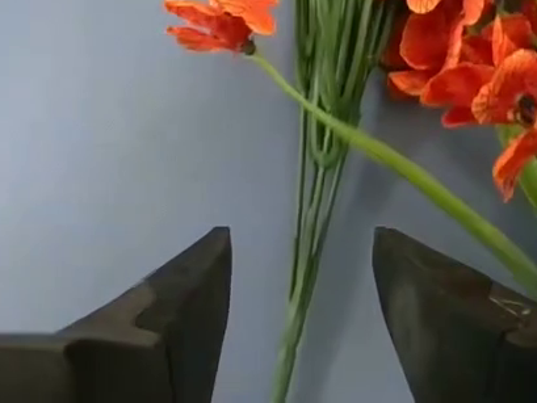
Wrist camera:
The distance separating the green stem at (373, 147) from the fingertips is 3 centimeters.
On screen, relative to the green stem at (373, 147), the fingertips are lower.
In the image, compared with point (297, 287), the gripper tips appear higher.
